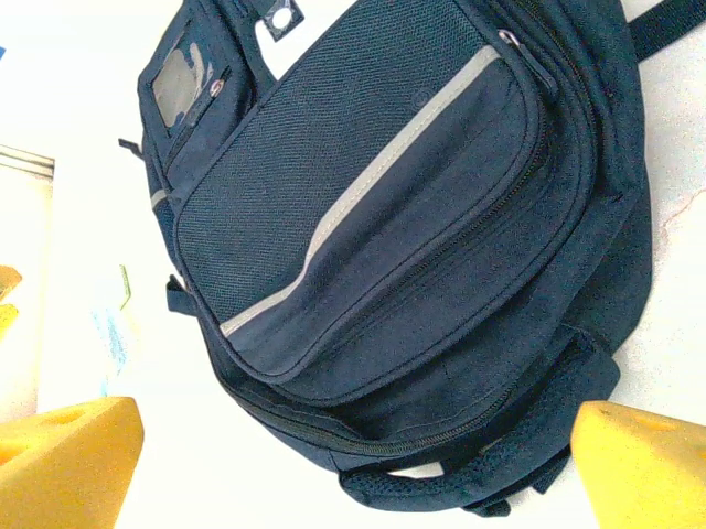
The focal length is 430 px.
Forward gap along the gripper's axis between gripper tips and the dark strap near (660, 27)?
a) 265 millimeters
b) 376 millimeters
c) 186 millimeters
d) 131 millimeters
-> c)
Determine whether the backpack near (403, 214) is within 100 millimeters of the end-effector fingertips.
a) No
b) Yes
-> a)
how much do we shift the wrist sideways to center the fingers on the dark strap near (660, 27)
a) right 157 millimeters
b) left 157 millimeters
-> a)
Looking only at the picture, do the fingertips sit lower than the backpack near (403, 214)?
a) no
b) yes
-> b)
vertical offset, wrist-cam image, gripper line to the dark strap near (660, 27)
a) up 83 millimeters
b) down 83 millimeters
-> a)
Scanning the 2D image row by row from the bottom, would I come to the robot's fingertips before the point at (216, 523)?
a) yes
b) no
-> b)
